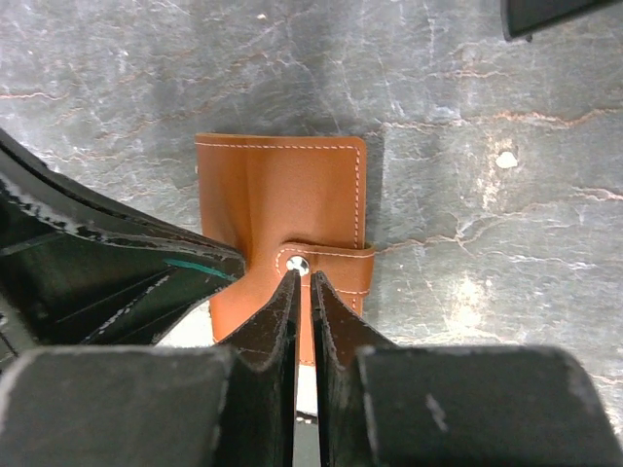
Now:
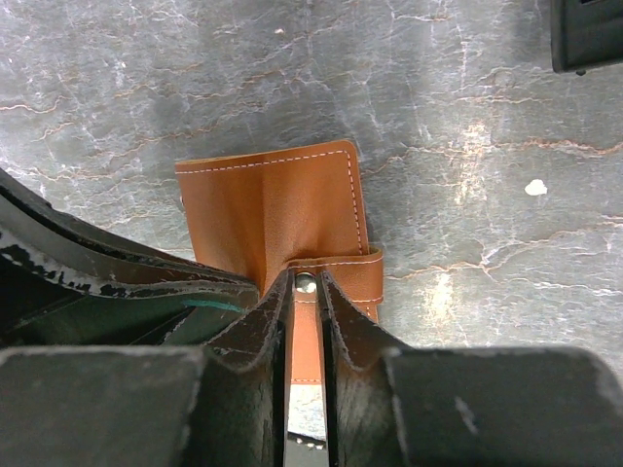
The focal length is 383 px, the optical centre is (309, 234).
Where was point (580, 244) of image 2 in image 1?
[553, 217]
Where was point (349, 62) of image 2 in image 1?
[326, 43]
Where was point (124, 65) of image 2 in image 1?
[126, 53]
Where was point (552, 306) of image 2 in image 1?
[528, 280]
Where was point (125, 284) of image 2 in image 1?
[102, 230]
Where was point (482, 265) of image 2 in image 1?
[457, 238]
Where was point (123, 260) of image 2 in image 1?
[108, 215]
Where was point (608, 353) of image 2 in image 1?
[586, 329]
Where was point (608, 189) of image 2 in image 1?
[578, 160]
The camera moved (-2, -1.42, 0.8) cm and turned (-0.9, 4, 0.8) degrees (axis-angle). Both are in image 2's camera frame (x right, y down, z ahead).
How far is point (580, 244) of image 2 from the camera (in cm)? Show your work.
Match in image 1: (553, 217)
Lens distortion: small
Corrected for the turn = (553, 217) rotated by (0.9, -4, -0.8) degrees = (517, 209)
Parallax in x = 517 - 580 = -63 px
Pixels from centre = 517 - 309 = 208 px
Depth = (focal length * move right - pixels from centre * move ahead) / parallax = (383 * (-2) - 208 * 0.8) / (-63) = (-766 - 166.4) / (-63) = -932.4 / (-63) = 14.8 cm
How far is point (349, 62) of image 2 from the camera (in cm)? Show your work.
Match in image 1: (326, 43)
Lens distortion: small
Corrected for the turn = (326, 43) rotated by (0.9, -4, -0.8) degrees = (297, 35)
Parallax in x = 297 - 349 = -52 px
Pixels from centre = 297 - 309 = -12 px
Depth = (focal length * move right - pixels from centre * move ahead) / parallax = (383 * (-2) - (-12) * 0.8) / (-52) = (-766 - (-9.6)) / (-52) = -756.4 / (-52) = 14.5 cm
